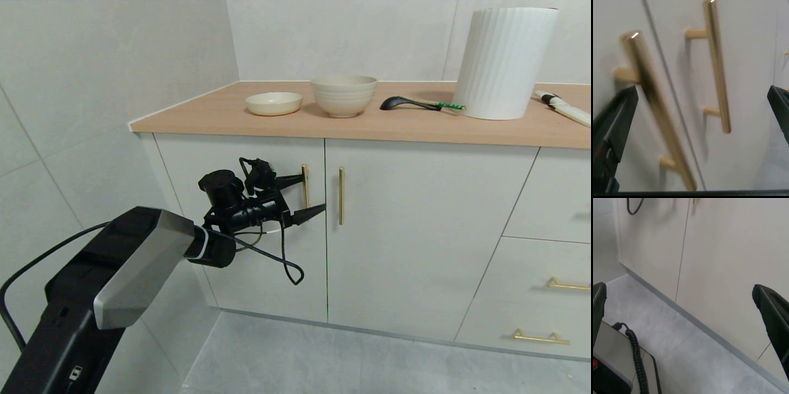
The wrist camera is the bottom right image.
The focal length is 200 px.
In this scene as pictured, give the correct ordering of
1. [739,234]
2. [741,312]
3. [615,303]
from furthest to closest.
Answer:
[615,303] → [741,312] → [739,234]

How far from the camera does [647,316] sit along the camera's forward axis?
942 mm

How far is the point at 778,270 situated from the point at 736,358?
467 millimetres

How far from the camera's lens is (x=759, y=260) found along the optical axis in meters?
0.54

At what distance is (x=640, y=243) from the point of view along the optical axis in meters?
0.86

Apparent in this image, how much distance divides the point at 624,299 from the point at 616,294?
57 millimetres

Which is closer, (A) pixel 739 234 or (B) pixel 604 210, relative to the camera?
(A) pixel 739 234

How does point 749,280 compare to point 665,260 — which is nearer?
point 749,280

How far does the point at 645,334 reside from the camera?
2.841 ft

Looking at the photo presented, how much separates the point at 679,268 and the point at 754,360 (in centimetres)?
44.4

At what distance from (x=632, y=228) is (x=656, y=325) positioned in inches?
18.37

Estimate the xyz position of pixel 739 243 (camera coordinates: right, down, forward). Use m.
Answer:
(0.132, -0.146, 0.552)

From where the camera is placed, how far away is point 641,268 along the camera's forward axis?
95.8cm

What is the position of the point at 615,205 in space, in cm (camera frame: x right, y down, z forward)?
(-34.9, -41.7, 85.0)

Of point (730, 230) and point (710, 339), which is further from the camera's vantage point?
point (710, 339)

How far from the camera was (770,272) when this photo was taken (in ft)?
1.76

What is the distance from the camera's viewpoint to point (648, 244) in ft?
2.71

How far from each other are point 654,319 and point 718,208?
589 mm

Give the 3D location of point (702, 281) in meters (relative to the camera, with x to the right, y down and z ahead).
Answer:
(0.040, -0.051, 0.718)

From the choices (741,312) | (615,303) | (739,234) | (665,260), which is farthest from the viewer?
(615,303)

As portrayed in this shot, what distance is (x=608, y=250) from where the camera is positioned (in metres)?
0.97

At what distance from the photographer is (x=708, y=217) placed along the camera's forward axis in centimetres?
57.6

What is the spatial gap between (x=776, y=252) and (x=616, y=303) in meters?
0.78
